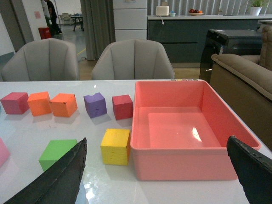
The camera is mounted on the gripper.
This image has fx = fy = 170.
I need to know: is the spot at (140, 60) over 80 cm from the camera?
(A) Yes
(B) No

A

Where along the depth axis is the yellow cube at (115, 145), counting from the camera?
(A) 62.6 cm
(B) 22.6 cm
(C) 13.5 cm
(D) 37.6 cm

D

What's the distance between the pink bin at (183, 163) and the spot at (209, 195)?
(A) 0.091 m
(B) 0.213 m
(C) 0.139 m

A

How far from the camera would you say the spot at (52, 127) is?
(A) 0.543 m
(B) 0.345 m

A

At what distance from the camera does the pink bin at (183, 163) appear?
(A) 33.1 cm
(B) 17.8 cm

A

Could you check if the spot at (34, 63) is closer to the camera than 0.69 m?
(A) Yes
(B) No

B

